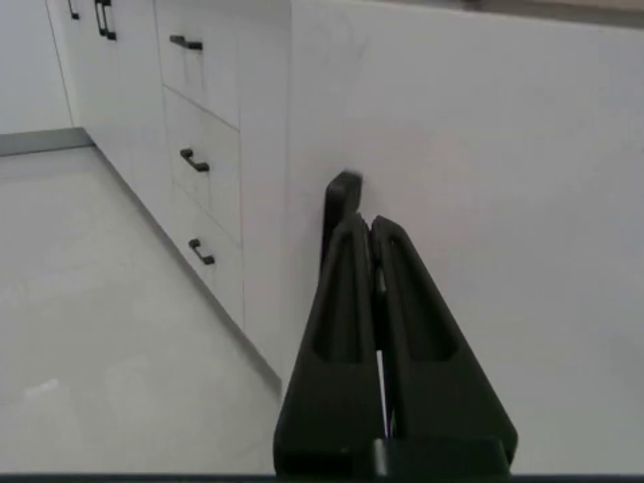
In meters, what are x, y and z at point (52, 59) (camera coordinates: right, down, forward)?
(-1.083, -0.734, 1.800)

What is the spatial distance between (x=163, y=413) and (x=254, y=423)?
0.178 meters

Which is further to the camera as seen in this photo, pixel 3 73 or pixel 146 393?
pixel 3 73

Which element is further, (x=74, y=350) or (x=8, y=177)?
(x=8, y=177)

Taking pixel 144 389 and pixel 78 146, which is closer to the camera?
pixel 144 389

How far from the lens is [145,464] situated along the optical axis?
0.766m

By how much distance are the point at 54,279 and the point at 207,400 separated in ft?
2.042

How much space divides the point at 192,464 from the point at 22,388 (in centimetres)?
40.8

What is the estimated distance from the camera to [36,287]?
45.94 inches

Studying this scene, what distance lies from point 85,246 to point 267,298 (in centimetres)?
85.6

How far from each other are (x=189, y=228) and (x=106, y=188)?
0.818 metres

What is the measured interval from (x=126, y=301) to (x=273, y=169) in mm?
710

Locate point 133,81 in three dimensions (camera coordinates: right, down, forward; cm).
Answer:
(-47.9, -40.9, 113.3)

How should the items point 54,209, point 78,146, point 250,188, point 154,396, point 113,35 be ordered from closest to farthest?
point 250,188
point 154,396
point 113,35
point 54,209
point 78,146

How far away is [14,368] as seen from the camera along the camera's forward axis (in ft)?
3.088

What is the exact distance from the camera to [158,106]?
1003 mm

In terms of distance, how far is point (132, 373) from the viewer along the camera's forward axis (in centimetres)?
92.9

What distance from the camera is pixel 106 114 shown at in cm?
153.1

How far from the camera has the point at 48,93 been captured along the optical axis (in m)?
1.844

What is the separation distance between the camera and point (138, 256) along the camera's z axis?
1.289 m

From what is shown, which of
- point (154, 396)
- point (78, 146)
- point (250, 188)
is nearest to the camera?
point (250, 188)

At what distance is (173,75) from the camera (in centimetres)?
88.0

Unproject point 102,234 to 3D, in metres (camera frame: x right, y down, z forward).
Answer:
(-0.684, -0.022, 1.394)
